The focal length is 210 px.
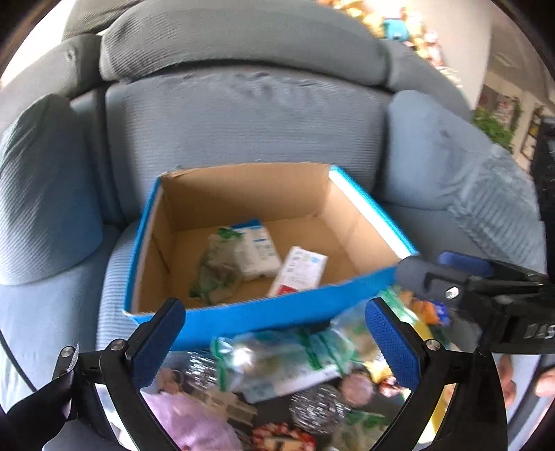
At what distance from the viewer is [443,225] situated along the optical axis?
0.514 metres

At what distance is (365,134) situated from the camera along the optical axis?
15.06 inches

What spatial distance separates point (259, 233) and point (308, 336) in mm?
187

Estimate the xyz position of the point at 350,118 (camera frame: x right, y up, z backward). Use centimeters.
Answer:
(14.7, 23.4, -35.6)

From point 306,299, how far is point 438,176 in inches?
22.27

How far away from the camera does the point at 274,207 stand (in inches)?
15.80

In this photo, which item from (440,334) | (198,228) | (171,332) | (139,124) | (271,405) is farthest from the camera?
(198,228)

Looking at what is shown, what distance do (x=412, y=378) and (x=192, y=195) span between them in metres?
0.360

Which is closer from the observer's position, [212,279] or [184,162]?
[212,279]

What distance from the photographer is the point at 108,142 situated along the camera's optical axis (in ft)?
1.106

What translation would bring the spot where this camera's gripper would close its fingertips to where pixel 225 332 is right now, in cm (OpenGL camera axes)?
(-5.0, -6.1, -6.4)

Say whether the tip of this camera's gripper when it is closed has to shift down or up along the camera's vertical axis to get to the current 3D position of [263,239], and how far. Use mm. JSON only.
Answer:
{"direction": "up", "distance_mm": 31}

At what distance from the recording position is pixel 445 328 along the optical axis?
0.774ft

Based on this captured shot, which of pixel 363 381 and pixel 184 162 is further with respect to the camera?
pixel 184 162

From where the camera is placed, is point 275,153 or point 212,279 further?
point 275,153

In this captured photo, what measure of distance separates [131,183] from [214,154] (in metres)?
0.212

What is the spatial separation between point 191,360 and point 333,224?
13.23 inches

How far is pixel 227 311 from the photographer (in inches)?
6.36

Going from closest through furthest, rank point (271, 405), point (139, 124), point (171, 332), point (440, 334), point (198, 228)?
point (171, 332) → point (271, 405) → point (440, 334) → point (139, 124) → point (198, 228)

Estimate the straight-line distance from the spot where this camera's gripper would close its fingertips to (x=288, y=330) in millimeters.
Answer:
126

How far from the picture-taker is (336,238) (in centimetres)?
40.0

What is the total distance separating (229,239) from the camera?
0.993 feet

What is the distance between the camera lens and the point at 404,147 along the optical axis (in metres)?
0.440

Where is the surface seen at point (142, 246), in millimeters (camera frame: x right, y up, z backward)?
(-144, -10, -200)

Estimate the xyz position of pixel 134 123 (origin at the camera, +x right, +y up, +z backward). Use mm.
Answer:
(-232, 187, -259)

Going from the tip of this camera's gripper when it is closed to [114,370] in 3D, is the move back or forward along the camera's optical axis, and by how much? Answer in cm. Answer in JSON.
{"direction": "back", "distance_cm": 8.4}

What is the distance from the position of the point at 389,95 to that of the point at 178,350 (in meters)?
0.742
